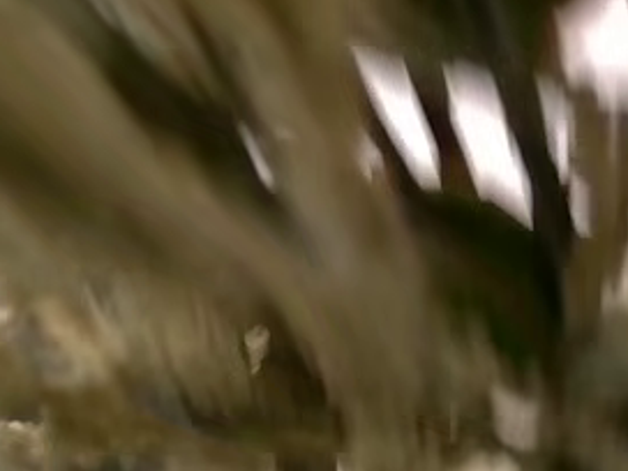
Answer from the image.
How far from the point at [504, 148] is the point at [349, 160], in cm? Return JSON.
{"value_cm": 1.1}

How far is the point at [389, 109] from the point at [370, 176], in cm? Return JSON.
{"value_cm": 0.5}

Checking: how far is the point at [389, 109] from my camera right now, in cm? Return JSON.
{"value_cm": 6.2}

From where this photo was taken, how far away is the point at [504, 148], in cm? Return JSON.
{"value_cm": 6.2}

Estimate depth: the point at [310, 208]. I need it in cm. Return JSON.
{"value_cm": 6.5}

How much distance separates the camera from the point at [349, 241], in cm? Return JSON.
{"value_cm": 6.5}

How far is the point at [349, 160] from where the picture was taken, in cm? Return JSON.
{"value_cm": 6.3}

